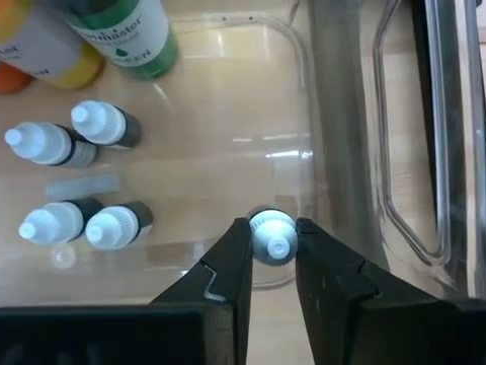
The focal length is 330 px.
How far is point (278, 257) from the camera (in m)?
0.10
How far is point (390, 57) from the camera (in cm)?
17.5
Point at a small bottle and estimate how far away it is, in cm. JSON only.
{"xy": [41, 141], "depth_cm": 13.4}
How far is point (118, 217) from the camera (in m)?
0.14
